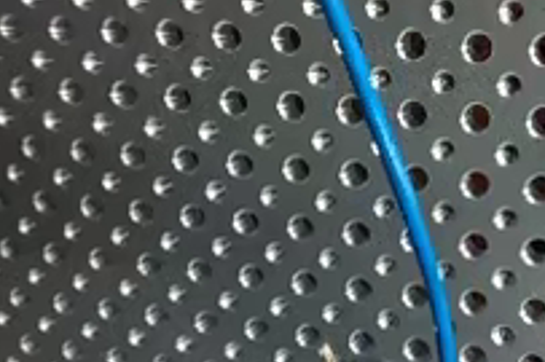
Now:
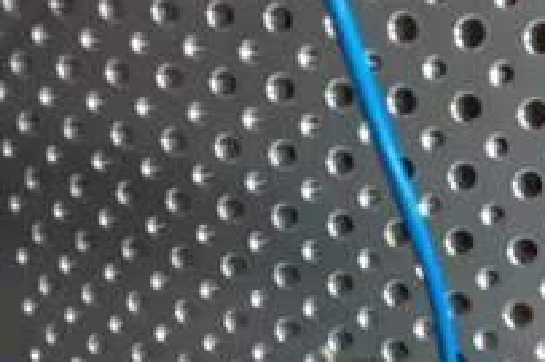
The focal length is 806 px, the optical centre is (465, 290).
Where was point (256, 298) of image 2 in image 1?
[224, 301]
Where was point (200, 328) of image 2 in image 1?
[172, 330]
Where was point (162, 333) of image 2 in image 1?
[135, 337]
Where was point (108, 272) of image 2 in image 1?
[77, 281]
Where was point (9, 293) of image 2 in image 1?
out of view
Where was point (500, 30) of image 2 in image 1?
out of view
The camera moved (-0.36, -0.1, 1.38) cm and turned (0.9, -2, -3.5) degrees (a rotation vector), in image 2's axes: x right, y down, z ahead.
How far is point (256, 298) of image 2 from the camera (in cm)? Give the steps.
Same point in image 1: (224, 301)
Lens distortion: small
With the camera's turn undone = (224, 301) rotated by (-0.9, 2, 3.5) degrees = (254, 300)
Disparity in x = 254 - 256 = -2 px, too small to triangulate
Depth ~ 27.7 cm
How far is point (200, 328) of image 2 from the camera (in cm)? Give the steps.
Same point in image 1: (172, 330)
Lens distortion: small
With the camera's turn undone = (172, 330) rotated by (-0.9, 2, 3.5) degrees = (201, 325)
Disparity in y = 325 - 328 = -3 px, too small to triangulate
Depth ~ 28.7 cm
